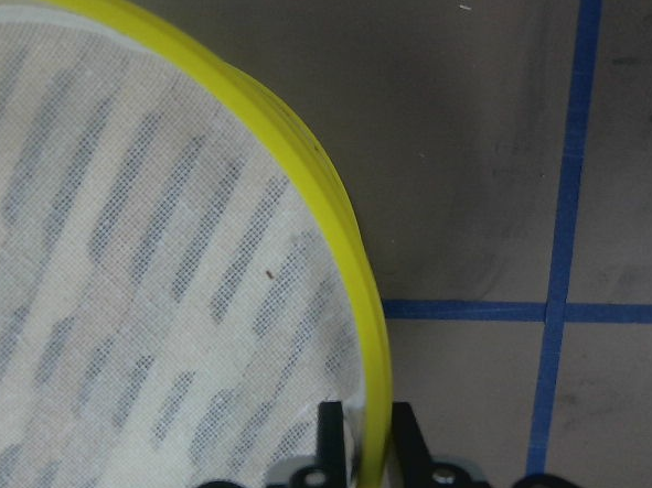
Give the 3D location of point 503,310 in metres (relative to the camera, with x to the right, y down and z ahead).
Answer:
(0.088, 0.033, 0.251)

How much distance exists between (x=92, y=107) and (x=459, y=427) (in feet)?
0.74

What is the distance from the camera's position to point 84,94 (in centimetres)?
14.3

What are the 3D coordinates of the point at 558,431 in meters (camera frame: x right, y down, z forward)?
(0.122, 0.098, 0.265)

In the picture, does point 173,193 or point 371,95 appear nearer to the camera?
point 173,193

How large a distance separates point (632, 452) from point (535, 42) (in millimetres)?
217

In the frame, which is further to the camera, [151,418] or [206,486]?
[151,418]

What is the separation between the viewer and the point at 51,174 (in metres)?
0.15

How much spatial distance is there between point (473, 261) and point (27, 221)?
0.613 feet

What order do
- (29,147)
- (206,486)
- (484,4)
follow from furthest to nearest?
(484,4) → (29,147) → (206,486)

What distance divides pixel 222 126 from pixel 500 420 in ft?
0.69

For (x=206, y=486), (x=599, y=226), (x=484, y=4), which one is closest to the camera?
(x=206, y=486)

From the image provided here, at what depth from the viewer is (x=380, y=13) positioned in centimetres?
22.3

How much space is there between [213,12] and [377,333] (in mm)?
170

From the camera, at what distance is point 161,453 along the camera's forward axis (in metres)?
0.17

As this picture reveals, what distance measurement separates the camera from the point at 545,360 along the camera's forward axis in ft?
0.84

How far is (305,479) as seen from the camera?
11.2 centimetres

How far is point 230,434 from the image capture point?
0.539ft

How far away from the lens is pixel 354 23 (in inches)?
8.82

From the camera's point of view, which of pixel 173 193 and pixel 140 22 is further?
pixel 173 193

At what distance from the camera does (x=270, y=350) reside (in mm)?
159

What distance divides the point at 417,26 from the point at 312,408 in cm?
16.7

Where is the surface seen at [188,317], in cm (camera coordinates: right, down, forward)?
(-4.3, 2.3, 16.0)
